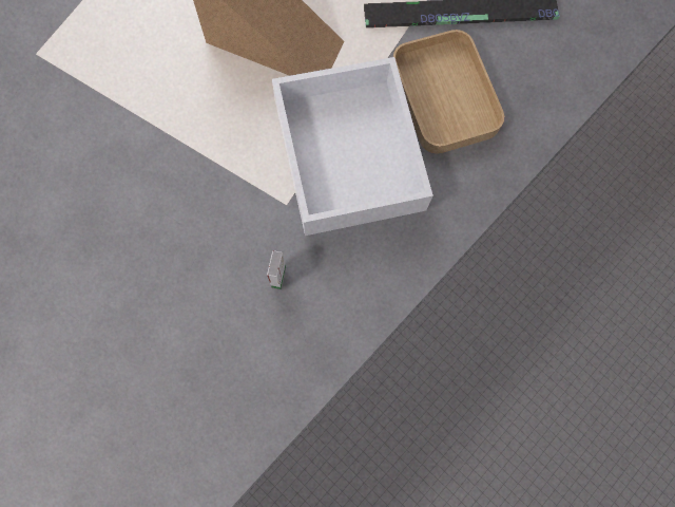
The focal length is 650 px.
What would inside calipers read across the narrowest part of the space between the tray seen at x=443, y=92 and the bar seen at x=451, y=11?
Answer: about 2.2 cm
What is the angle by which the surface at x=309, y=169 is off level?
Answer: about 0 degrees
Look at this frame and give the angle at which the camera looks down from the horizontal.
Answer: about 75 degrees
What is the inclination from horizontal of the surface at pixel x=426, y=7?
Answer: about 0 degrees
